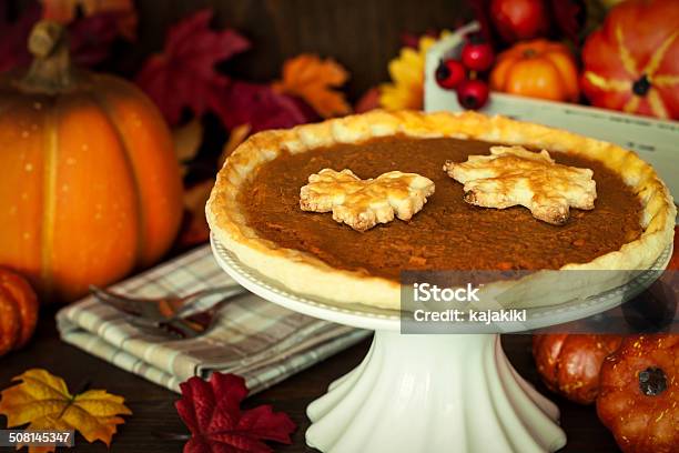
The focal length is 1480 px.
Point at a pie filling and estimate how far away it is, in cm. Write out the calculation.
Location: (438, 217)
Edge pixels: (239, 200), (641, 230)
Apparent span = sqrt((641 - 239)^2 + (230 - 200)^2) = 403 px
Physical span: about 21.5 cm
Depth = focal length * physical span / apparent span = 1480 * 21.5 / 403 = 79.0 cm
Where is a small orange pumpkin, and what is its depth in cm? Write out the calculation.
Location: (537, 71)
Edge pixels: (493, 68), (577, 76)
Apparent span = sqrt((577 - 493)^2 + (76 - 68)^2) = 84 px
Physical span: about 6.0 cm
Depth = focal length * physical span / apparent span = 1480 * 6.0 / 84 = 105.7 cm
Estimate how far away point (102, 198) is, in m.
1.00
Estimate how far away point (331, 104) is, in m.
1.24
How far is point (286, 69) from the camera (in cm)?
123.9
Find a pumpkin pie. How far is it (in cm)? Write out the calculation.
Location: (446, 214)
Edge pixels: (206, 208), (672, 208)
Apparent span = 672 - 206 = 466 px
Physical span: about 25.1 cm
Depth = focal length * physical span / apparent span = 1480 * 25.1 / 466 = 79.7 cm
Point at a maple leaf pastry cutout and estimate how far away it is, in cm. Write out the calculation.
Location: (525, 182)
Edge pixels: (444, 169), (596, 195)
Apparent span = sqrt((596 - 444)^2 + (195 - 169)^2) = 154 px
Physical span: about 8.5 cm
Depth = focal length * physical span / apparent span = 1480 * 8.5 / 154 = 81.7 cm
